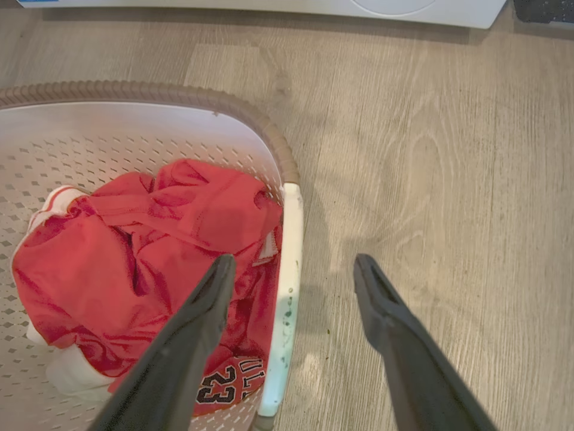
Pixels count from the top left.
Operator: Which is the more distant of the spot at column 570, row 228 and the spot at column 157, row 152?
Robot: spot at column 570, row 228
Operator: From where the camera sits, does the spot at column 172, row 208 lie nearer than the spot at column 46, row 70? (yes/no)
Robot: yes
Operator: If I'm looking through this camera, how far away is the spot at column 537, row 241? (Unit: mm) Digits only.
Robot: 281
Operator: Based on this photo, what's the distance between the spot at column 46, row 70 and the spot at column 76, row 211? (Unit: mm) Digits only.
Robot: 272
